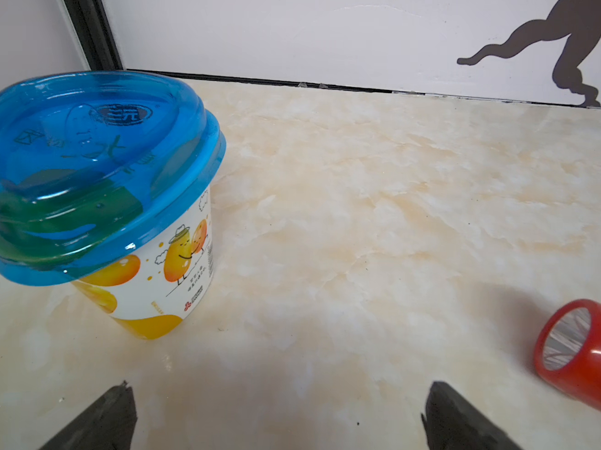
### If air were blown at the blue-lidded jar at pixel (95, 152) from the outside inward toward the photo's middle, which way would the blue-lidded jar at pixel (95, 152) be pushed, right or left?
Right

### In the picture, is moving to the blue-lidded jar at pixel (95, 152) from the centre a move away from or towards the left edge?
Towards

